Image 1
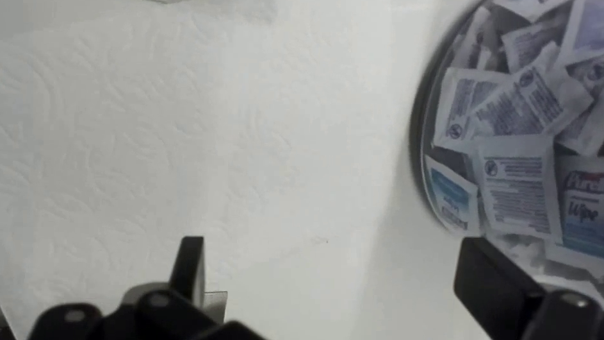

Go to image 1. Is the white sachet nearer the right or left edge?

Right.

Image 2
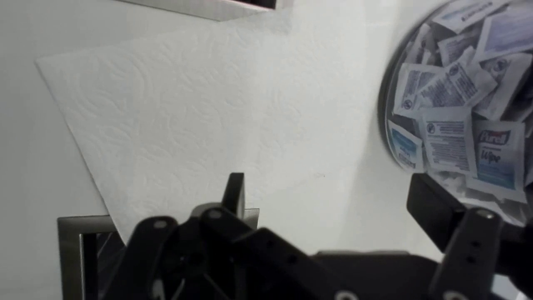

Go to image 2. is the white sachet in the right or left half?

Right.

